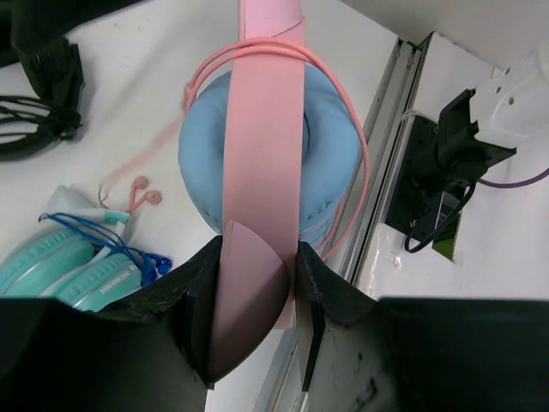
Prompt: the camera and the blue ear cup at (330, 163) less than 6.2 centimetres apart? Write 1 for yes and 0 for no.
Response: 0

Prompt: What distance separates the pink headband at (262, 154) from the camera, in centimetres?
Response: I'd say 12.4 centimetres.

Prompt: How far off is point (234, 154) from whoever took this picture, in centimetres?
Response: Estimated at 12.4 centimetres.

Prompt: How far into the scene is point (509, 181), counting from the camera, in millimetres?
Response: 548 millimetres from the camera.

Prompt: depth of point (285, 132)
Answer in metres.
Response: That's 0.125 metres.

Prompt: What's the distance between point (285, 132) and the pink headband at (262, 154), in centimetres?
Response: It comes to 1.2 centimetres.

